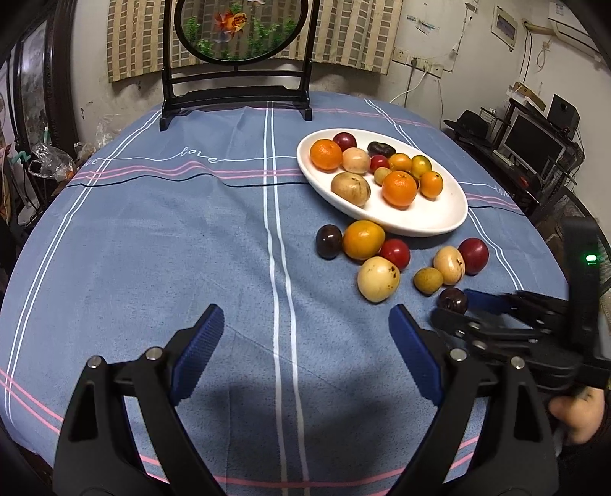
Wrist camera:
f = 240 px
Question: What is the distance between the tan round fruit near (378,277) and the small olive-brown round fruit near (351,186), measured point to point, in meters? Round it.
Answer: 0.11 m.

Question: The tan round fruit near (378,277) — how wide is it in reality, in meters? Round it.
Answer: 0.03 m.

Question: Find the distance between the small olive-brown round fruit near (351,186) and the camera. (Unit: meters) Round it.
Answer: 0.24 m.

